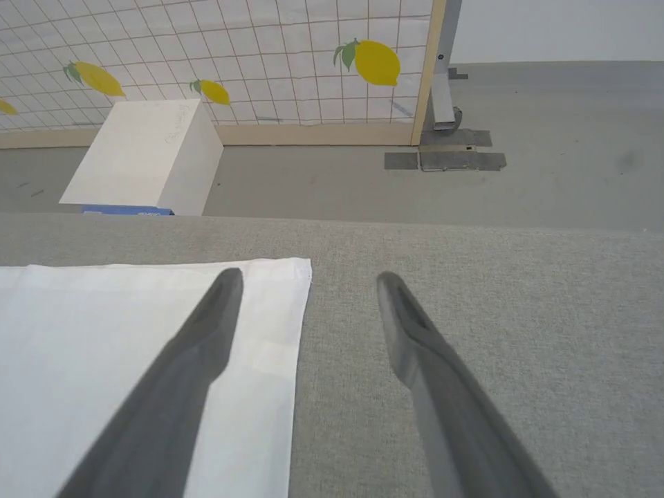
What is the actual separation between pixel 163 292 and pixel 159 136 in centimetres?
52.9

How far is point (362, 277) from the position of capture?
25.6 cm

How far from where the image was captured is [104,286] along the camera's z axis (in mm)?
258

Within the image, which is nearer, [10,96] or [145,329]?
[145,329]

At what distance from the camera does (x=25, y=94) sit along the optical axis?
708 mm

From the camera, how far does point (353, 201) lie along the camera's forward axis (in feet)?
2.29

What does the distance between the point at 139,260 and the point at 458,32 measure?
0.76 m

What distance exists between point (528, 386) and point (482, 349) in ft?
0.10

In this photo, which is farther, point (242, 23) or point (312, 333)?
point (242, 23)

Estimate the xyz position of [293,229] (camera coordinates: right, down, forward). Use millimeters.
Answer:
(-32, -17, 289)

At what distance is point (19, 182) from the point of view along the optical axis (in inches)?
32.58

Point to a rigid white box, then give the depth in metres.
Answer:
(145, 167), 0.619 metres

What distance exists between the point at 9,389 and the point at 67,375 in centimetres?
4.8

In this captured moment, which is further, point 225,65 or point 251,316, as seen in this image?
point 225,65

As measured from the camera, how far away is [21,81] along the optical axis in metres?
0.68

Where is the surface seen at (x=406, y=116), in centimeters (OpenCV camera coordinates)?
(14.8, -26.4, 68.9)

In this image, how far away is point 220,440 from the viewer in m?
0.20

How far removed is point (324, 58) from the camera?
597 mm
